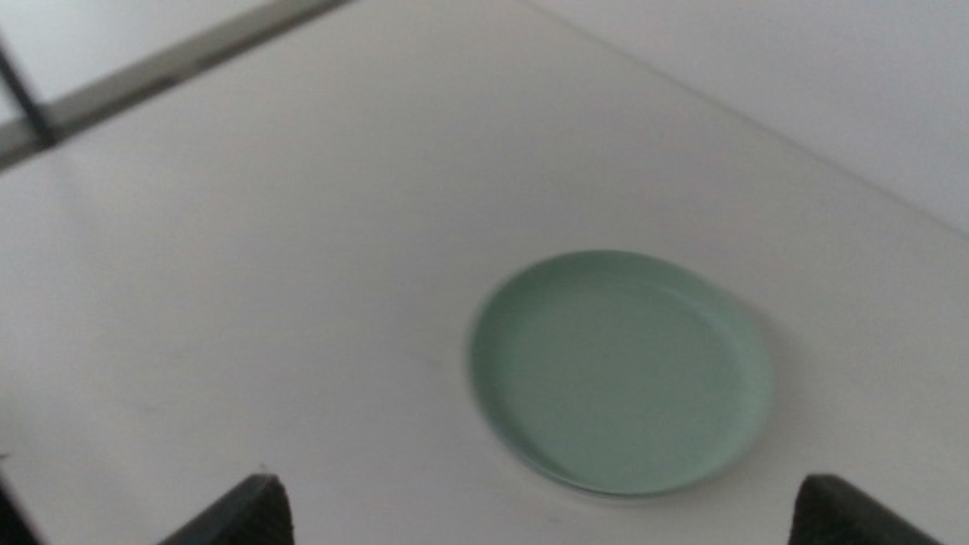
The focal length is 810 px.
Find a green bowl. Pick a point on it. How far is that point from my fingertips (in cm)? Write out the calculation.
Where the fingertips would meet: at (544, 537), depth ≈ 11.9 cm
Green bowl: at (623, 373), depth ≈ 51.4 cm
Ahead = object depth − fingertip depth = 51.4 − 11.9 = 39.5 cm
Right of the fingertips ≈ 7.2 cm
Down from the fingertips ≈ 0.2 cm
Distance = √(ahead² + right² + down²) = √(39.5² + 7.2² + 0.2²) = 40.2 cm
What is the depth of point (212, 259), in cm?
59.1
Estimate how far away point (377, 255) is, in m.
0.590
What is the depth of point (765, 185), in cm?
62.4
